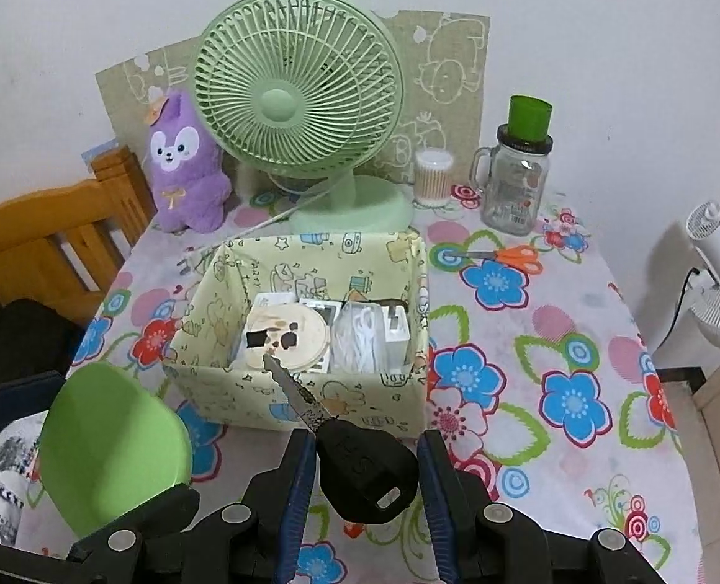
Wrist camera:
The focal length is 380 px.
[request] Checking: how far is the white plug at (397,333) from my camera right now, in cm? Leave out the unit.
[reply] 32.4
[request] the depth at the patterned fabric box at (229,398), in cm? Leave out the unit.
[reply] 27.4
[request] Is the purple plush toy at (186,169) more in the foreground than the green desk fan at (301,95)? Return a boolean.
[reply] false
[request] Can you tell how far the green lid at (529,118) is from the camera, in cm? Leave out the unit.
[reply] 38.7
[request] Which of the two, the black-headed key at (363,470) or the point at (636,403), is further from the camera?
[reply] point at (636,403)
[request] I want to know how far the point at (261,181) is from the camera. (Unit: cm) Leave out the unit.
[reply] 61.6
